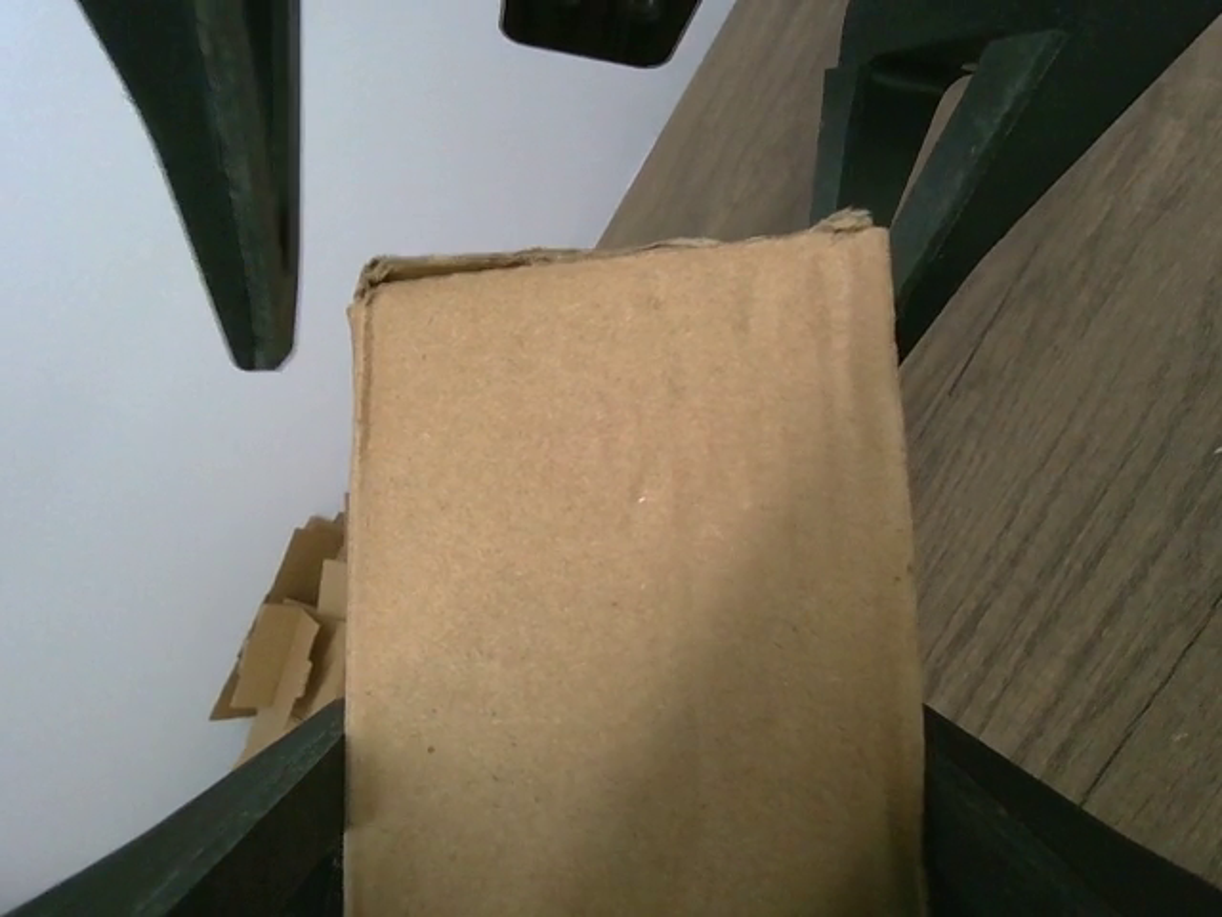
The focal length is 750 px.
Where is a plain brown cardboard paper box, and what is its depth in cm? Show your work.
Location: (634, 679)
Opposite edges: (350, 566), (909, 566)
Size in the image = 909 - 350 = 559 px
Real size ~ 6.1 cm
Depth = focal length * real size / size in the image = 750 * 6.1 / 559 = 8.2 cm
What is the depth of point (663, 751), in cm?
7.9
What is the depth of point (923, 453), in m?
0.320
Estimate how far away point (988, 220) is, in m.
0.099
